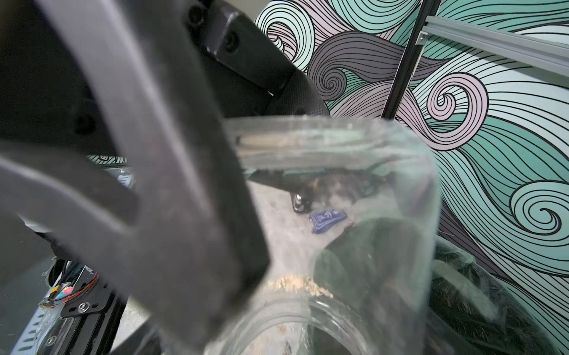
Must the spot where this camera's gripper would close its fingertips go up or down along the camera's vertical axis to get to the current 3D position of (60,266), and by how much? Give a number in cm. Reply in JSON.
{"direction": "down", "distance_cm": 11.5}

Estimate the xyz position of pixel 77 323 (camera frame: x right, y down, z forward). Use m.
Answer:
(-0.358, 0.233, 0.336)

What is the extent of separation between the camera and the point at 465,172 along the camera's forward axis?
0.47m

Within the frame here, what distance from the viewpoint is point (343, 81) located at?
1.946ft

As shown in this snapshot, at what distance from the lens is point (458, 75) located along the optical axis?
0.47 meters

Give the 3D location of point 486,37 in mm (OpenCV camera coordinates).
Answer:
(391, -257, 395)

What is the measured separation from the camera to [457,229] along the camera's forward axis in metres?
0.49

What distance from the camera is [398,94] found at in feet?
2.04

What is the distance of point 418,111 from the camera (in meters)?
0.58

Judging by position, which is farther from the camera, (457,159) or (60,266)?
(457,159)

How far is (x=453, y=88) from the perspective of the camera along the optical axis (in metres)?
0.48

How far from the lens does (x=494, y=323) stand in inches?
7.15

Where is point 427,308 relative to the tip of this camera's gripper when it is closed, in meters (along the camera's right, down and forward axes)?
(0.155, 0.090, 0.130)

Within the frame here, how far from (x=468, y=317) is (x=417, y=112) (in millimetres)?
525

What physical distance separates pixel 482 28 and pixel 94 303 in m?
0.90

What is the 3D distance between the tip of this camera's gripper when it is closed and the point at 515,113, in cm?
53.2

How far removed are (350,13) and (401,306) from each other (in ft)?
1.95

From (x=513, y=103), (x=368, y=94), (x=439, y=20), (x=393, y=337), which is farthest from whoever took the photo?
(x=368, y=94)

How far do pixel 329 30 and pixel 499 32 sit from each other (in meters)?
0.34

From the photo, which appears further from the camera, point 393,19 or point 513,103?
point 393,19

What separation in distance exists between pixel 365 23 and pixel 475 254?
57.9 cm

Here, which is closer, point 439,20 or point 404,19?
point 439,20

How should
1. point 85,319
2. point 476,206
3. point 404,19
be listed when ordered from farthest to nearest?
point 404,19, point 476,206, point 85,319

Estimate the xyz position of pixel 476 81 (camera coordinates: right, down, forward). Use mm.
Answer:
(405, -190, 433)

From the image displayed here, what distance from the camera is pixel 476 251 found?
17.66 inches

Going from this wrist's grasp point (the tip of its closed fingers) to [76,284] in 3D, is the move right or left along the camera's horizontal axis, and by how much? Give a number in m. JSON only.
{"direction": "left", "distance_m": 0.393}

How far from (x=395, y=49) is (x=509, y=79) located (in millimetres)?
271
